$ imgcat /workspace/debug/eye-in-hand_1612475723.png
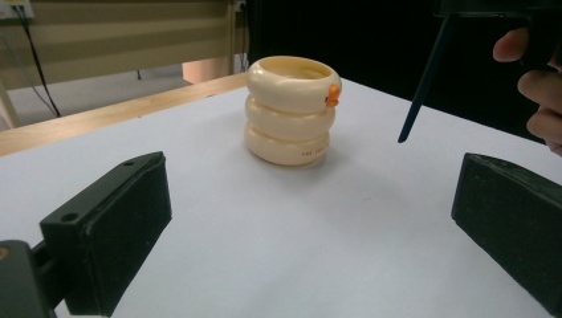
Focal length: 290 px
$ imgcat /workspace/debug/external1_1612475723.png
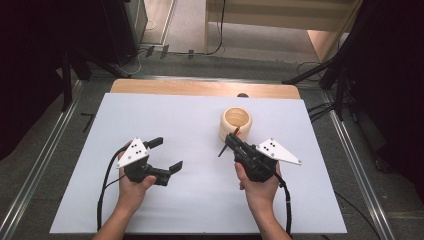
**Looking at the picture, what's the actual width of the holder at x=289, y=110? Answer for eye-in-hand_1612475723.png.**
0.096 m wide.

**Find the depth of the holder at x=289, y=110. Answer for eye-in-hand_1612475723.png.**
0.285 m.

